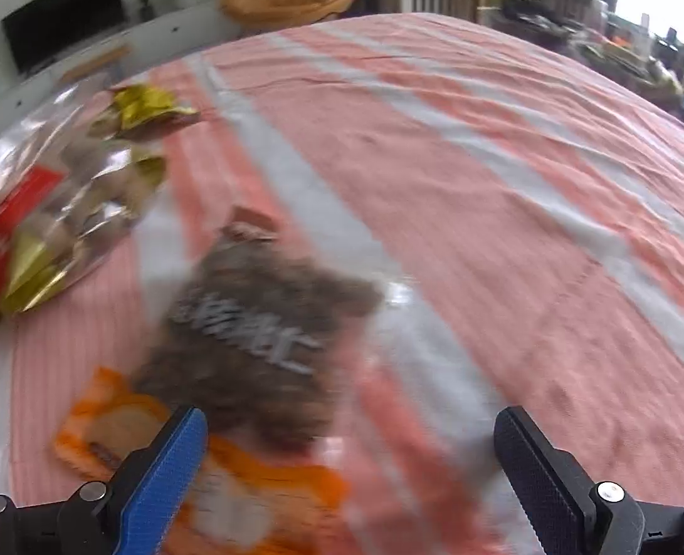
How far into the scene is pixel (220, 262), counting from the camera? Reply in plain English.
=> It's roughly 139 millimetres from the lens.
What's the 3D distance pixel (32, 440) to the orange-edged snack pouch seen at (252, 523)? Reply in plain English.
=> About 101 millimetres apart.
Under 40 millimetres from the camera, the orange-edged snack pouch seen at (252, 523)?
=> No
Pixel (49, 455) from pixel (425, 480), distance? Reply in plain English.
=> Looks like 137 millimetres.
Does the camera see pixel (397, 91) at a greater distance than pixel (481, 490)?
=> Yes
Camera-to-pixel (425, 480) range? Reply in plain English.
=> 98 millimetres, roughly.
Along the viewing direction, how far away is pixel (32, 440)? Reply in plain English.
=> Somewhere near 107 millimetres.
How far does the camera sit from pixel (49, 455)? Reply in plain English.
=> Estimated at 104 millimetres.
